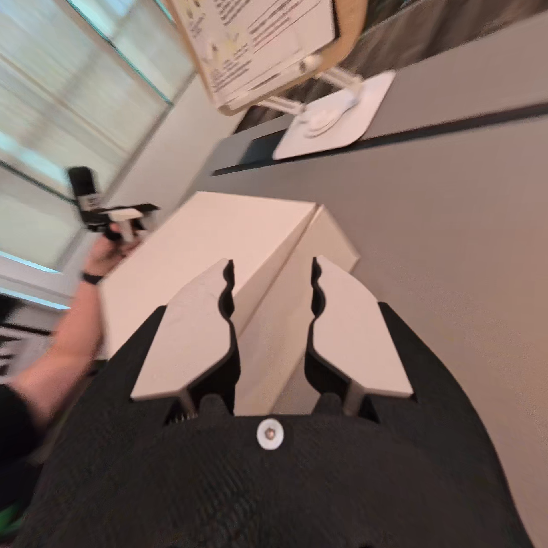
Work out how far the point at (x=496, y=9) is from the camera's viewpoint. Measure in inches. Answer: 51.1in
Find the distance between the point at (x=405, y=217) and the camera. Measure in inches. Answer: 10.6in
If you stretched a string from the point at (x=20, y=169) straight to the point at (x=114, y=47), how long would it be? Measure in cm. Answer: 149.9cm
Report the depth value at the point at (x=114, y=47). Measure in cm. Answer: 228.7cm
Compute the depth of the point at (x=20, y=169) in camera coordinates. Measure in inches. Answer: 81.4in
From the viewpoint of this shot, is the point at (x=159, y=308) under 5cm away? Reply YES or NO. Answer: NO
